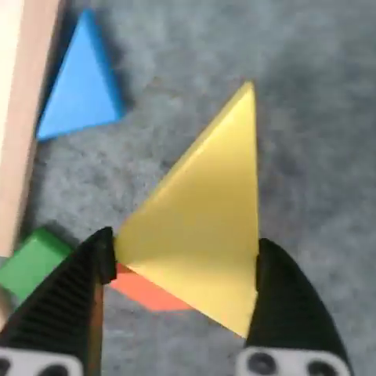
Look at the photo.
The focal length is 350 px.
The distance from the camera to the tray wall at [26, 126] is 0.125 m.
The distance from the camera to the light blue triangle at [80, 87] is 0.121 m.
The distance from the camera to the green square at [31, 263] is 0.160 m.
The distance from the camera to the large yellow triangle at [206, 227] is 0.122 m.
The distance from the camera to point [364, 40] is 0.120 m.
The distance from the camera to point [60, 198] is 0.154 m.
